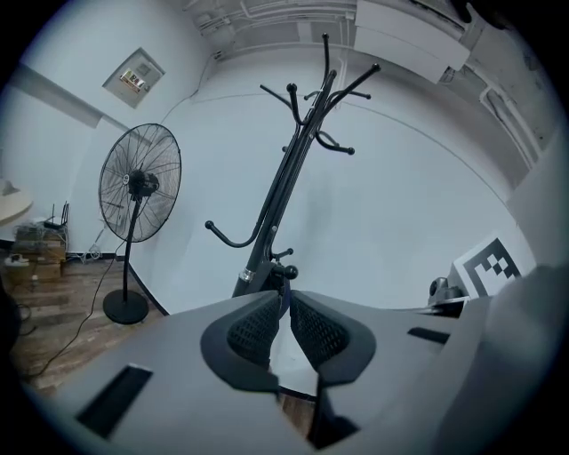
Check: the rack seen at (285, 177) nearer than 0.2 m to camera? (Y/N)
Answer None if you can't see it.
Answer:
N
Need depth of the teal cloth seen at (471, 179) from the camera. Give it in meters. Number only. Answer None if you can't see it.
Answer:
None
